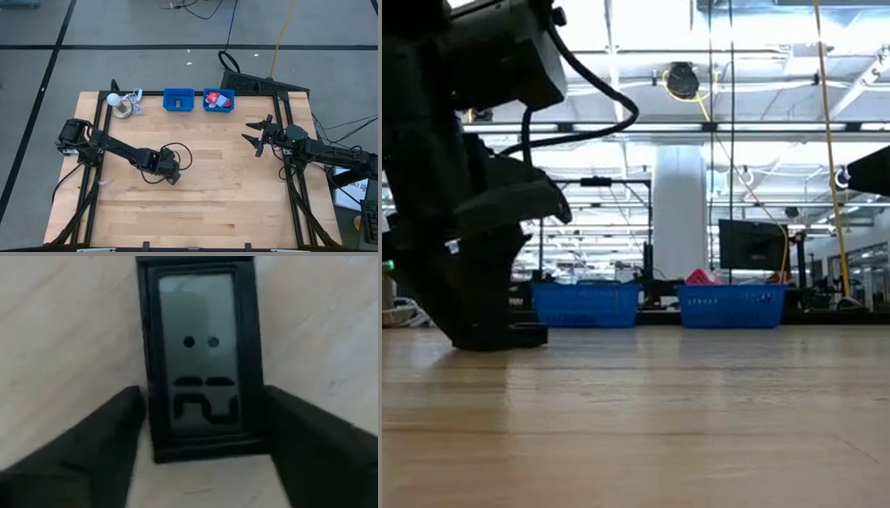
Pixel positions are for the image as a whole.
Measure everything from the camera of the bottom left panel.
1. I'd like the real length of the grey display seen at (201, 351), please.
4 centimeters.
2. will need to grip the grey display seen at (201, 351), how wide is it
2 centimeters.
